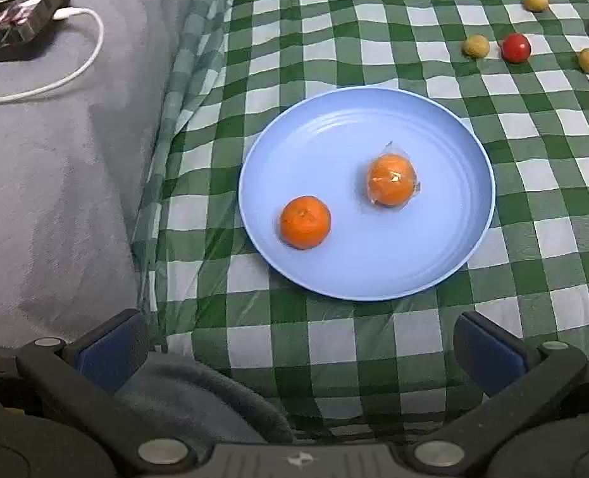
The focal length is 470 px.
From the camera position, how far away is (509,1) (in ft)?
1.527

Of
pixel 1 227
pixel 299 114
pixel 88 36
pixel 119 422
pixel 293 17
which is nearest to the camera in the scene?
pixel 119 422

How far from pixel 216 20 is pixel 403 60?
8.52 inches

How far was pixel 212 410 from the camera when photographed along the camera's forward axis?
0.289m

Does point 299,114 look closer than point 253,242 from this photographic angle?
No

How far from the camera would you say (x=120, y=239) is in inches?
12.88

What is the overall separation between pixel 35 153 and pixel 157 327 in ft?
0.519

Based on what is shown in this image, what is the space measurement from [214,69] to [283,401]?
329 millimetres

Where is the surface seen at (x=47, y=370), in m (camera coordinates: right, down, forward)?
(-0.048, 0.027, 0.081)

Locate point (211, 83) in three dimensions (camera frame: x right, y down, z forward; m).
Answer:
(-0.085, -0.157, 0.453)

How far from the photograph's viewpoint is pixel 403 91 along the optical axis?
388 millimetres

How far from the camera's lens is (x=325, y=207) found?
348 millimetres

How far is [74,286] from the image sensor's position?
0.916ft

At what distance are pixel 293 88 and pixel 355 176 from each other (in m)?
0.113

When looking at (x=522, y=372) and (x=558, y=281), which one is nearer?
(x=522, y=372)

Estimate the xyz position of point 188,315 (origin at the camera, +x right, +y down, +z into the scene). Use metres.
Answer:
(-0.081, 0.059, 0.350)

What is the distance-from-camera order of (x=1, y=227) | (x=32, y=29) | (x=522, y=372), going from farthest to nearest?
1. (x=32, y=29)
2. (x=1, y=227)
3. (x=522, y=372)

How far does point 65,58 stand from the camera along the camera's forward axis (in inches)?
11.75

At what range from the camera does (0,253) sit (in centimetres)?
24.0

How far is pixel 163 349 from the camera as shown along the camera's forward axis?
347mm

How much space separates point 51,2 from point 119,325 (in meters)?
0.305

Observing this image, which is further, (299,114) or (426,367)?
(299,114)

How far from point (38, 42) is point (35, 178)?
108 millimetres
